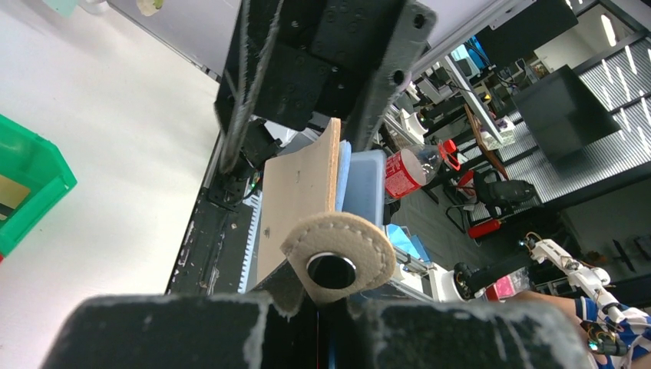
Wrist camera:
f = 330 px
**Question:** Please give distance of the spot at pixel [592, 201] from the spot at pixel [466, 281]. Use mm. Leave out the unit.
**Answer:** 3788

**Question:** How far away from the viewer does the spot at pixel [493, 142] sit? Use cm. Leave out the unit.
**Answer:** 317

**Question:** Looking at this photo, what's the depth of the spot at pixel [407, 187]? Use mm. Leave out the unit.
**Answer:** 808

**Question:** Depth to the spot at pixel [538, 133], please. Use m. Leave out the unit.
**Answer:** 4.11

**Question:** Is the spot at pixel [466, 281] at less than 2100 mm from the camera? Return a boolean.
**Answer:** True

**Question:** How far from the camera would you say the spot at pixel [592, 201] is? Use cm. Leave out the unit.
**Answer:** 378

